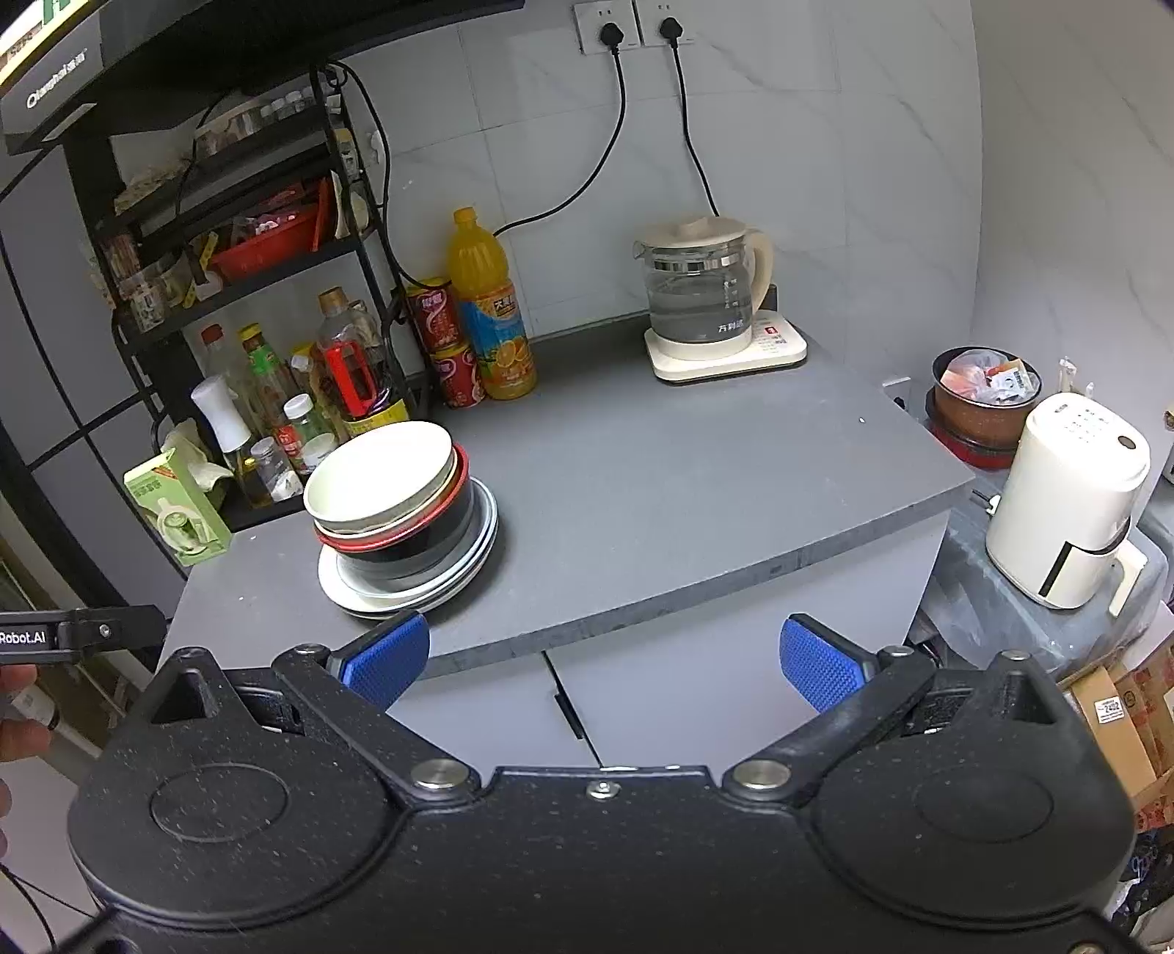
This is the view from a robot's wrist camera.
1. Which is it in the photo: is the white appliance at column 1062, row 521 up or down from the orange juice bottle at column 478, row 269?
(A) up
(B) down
(B)
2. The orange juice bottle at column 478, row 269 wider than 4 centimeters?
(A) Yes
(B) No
(A)
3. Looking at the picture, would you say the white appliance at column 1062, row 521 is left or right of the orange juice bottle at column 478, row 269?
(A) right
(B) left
(A)
